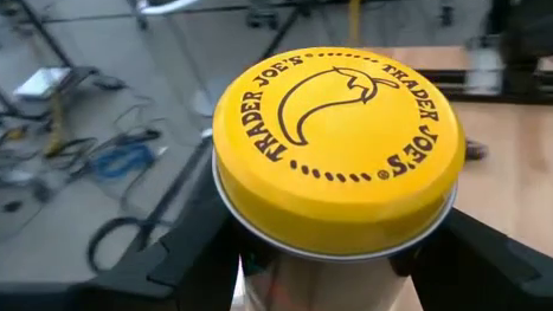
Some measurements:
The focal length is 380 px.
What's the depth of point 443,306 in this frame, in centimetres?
~8.1 centimetres

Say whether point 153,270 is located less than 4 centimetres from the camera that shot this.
no

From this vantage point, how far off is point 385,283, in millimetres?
~79 millimetres

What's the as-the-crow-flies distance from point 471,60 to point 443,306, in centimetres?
~77.0 centimetres

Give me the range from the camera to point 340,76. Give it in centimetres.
~7.9 centimetres

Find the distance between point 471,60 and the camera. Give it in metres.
~0.731 metres

